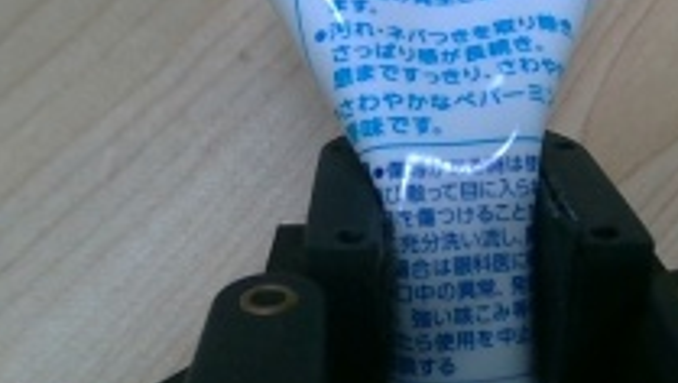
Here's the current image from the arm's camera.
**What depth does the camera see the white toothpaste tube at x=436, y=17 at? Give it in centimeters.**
The depth is 9.2cm.

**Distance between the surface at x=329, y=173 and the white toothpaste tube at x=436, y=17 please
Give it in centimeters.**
My estimate is 2.5cm.

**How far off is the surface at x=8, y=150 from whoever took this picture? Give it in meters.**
0.139m.

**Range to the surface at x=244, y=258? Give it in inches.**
I'd estimate 5.4in.

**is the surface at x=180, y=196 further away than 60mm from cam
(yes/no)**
yes

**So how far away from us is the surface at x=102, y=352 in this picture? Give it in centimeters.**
13.6cm from the camera.

